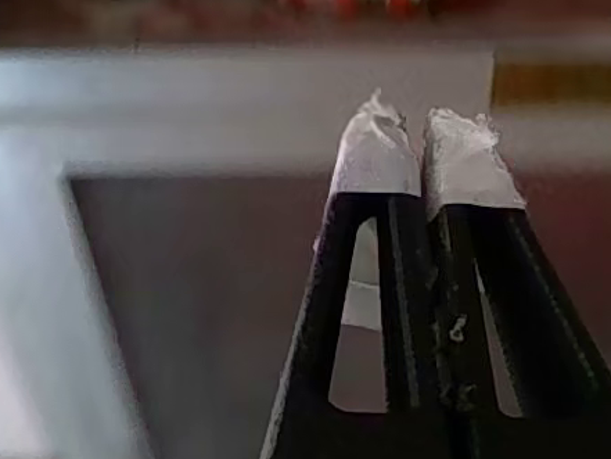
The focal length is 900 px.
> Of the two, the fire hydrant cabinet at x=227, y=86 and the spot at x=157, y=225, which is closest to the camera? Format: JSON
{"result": "fire hydrant cabinet at x=227, y=86"}
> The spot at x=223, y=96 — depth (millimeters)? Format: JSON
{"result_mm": 452}
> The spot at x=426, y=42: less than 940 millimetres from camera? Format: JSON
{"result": true}
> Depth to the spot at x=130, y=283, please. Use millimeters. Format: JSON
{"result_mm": 556}
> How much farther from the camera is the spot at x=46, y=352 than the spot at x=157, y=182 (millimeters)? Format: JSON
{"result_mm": 109}
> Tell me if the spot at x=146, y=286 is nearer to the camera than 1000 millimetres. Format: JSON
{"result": true}
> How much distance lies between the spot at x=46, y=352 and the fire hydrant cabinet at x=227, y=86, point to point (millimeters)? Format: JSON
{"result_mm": 256}
